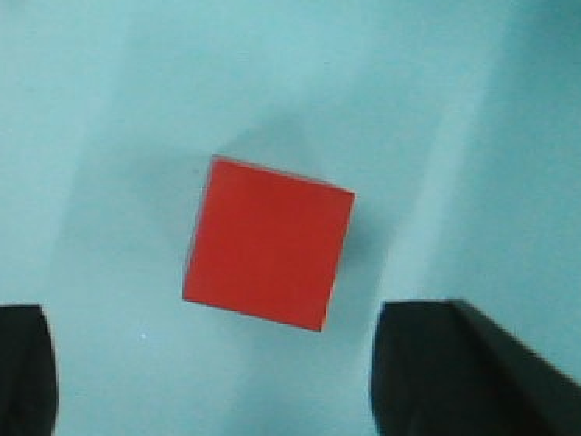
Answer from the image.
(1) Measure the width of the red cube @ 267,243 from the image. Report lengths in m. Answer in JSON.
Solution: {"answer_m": 0.034}
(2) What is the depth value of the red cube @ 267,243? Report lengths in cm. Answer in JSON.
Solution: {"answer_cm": 18.2}
